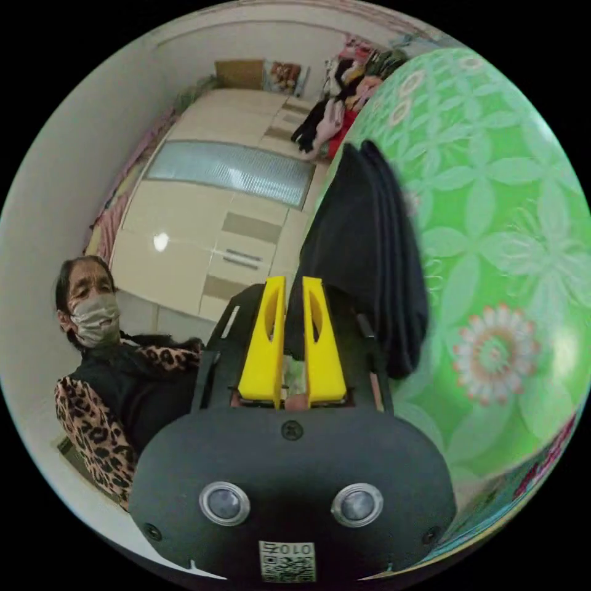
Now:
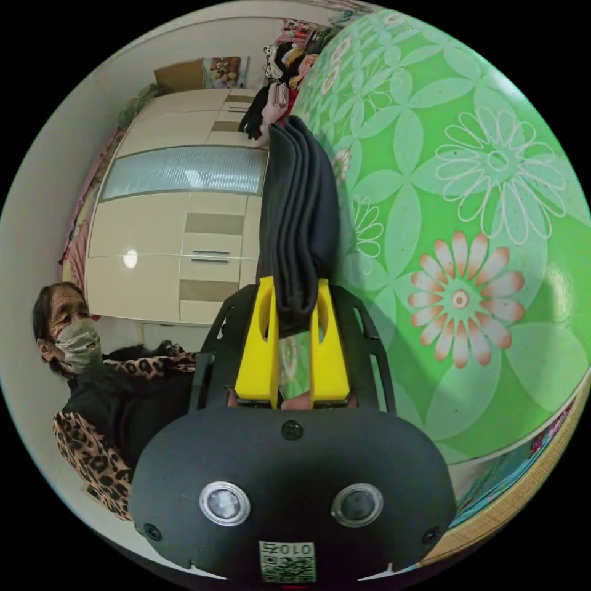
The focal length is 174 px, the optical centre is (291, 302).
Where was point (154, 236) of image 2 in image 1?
[190, 226]
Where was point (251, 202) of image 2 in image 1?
[292, 215]
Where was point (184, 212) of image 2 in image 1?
[224, 210]
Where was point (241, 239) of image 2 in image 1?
[275, 248]
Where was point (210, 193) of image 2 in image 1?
[252, 197]
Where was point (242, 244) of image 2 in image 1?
[275, 254]
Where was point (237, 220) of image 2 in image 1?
[274, 229]
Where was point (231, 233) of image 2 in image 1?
[266, 240]
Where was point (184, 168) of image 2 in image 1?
[230, 167]
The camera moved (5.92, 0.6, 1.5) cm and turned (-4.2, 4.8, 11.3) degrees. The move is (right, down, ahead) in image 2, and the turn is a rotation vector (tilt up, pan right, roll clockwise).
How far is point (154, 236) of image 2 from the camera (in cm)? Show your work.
Match in image 1: (190, 226)
Lens distortion: too large to triangulate
Depth by eye ≈ 112.1 cm
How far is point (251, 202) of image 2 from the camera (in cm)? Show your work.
Match in image 1: (292, 215)
Lens distortion: too large to triangulate
Depth by eye ≈ 128.3 cm
